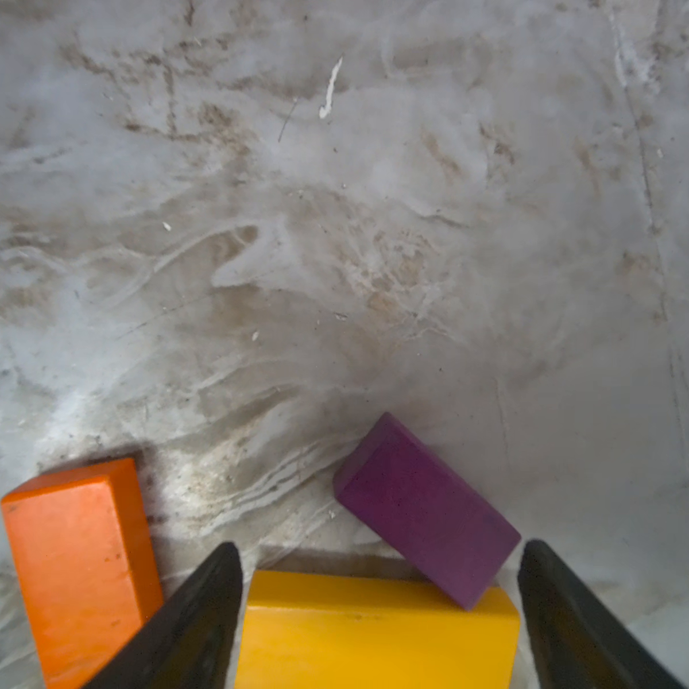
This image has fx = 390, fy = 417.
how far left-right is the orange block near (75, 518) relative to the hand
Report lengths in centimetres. Left: 8.6 cm.
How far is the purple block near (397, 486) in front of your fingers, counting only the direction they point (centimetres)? 2.6 cm.
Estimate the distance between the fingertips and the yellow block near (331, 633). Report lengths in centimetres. 4.5 cm.
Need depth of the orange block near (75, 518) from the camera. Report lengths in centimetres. 10.7 cm.
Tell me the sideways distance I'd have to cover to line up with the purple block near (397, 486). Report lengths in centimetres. Right: 0.4 cm.
